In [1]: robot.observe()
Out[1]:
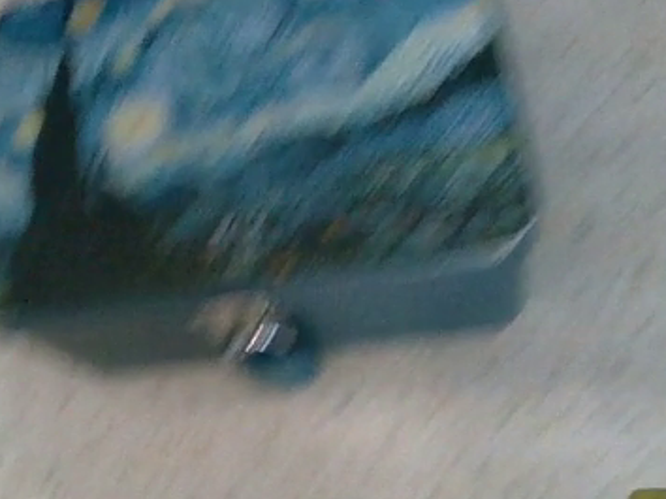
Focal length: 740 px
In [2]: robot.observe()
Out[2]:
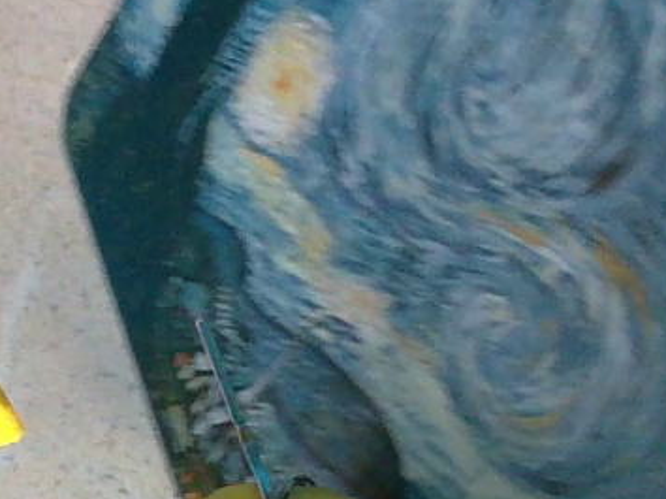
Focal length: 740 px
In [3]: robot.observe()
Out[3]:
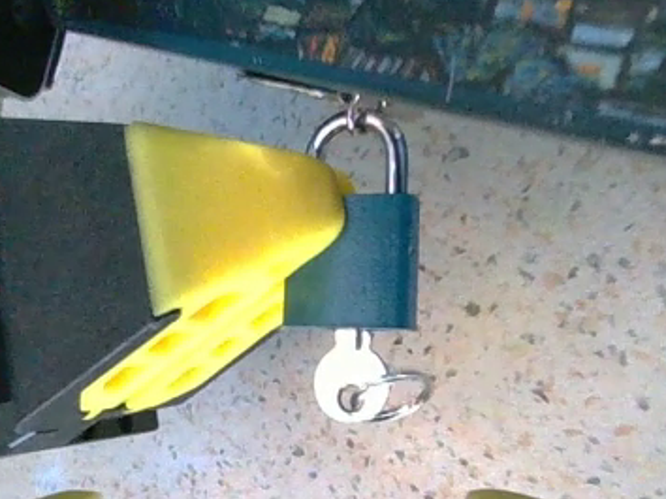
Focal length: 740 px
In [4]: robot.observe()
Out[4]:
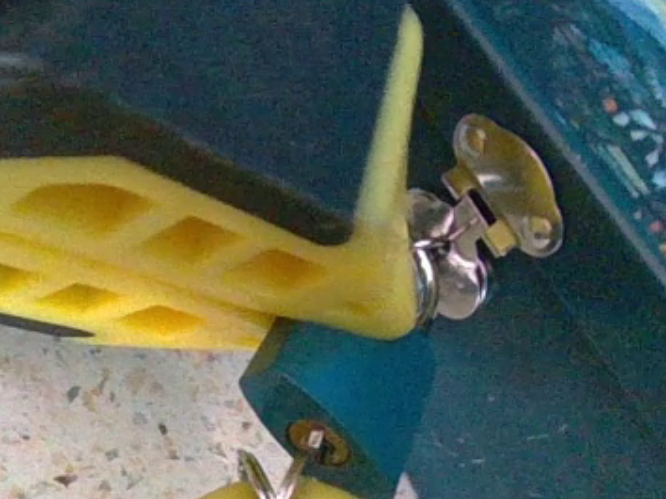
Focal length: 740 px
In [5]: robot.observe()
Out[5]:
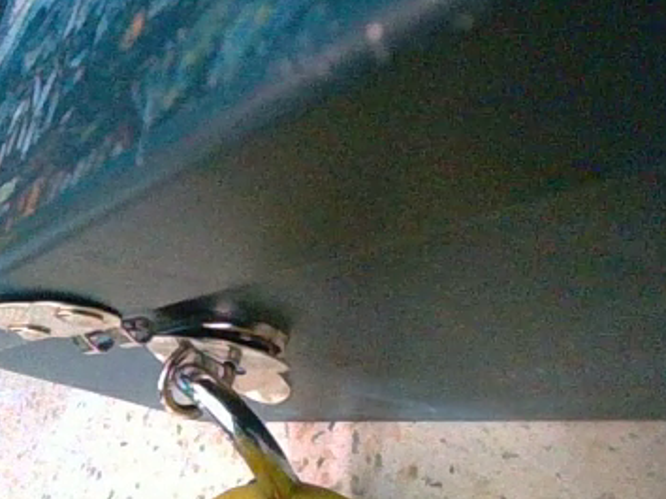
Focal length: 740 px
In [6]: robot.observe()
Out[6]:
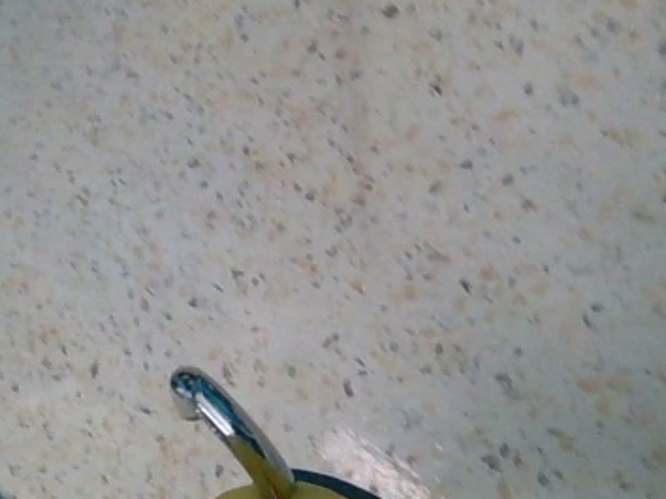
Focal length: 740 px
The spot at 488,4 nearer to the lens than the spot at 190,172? yes
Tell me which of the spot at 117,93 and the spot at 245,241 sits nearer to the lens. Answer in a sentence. Out of the spot at 117,93 and the spot at 245,241, closest to the camera is the spot at 245,241.
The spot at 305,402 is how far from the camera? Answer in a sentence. The distance from the camera to the spot at 305,402 is 173 millimetres.
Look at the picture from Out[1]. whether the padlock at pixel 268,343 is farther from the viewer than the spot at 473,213 yes
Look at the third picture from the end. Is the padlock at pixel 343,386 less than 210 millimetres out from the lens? yes
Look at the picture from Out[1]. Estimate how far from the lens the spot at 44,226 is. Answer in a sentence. The spot at 44,226 lies at roughly 220 millimetres from the camera.
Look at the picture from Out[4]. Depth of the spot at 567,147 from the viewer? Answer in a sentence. The camera is separated from the spot at 567,147 by 99 millimetres.
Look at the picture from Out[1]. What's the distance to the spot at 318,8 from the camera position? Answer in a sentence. The camera is separated from the spot at 318,8 by 229 millimetres.
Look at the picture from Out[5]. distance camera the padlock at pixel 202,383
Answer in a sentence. Along the camera's viewing axis, the padlock at pixel 202,383 is 88 millimetres out.
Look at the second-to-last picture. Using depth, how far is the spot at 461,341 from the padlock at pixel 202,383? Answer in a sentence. distance from the spot at 461,341 to the padlock at pixel 202,383 is roughly 33 millimetres
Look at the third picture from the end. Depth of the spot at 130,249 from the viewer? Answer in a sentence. From the lens, the spot at 130,249 is about 69 millimetres away.
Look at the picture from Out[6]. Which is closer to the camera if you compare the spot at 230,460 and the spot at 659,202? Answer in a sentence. Of the spot at 230,460 and the spot at 659,202, nearest the camera position is the spot at 659,202.
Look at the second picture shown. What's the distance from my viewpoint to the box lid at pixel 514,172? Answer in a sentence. In camera coordinates, the box lid at pixel 514,172 has a depth of 92 millimetres.
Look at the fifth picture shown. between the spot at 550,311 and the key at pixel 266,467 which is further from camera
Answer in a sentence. Checking the spot at 550,311 against the key at pixel 266,467, the farther from the camera turns out to be the key at pixel 266,467.
